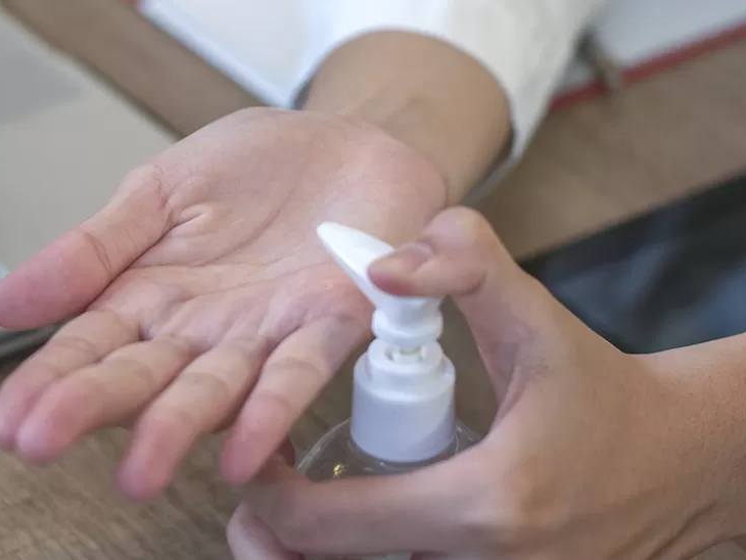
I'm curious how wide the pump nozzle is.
1.6 cm
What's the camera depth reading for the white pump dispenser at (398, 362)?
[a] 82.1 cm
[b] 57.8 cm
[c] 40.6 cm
[b] 57.8 cm
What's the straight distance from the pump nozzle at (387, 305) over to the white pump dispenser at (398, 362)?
2.0 cm
